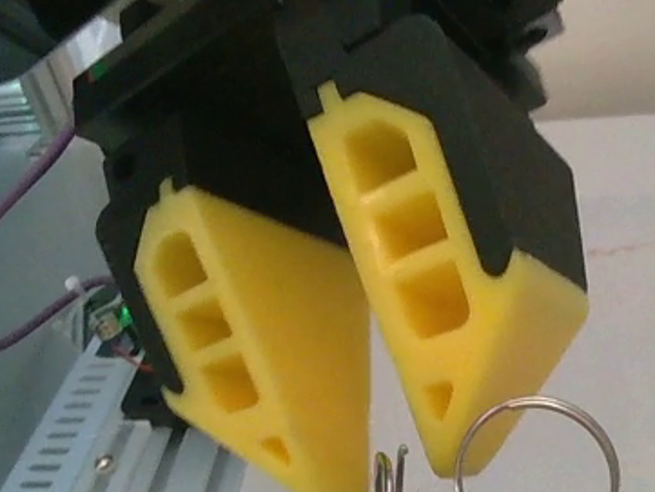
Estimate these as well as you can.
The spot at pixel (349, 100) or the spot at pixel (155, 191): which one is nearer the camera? the spot at pixel (349, 100)
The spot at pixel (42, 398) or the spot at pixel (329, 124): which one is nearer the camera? the spot at pixel (329, 124)
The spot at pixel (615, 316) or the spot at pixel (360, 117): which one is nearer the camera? the spot at pixel (360, 117)
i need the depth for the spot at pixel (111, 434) about 39.1 centimeters
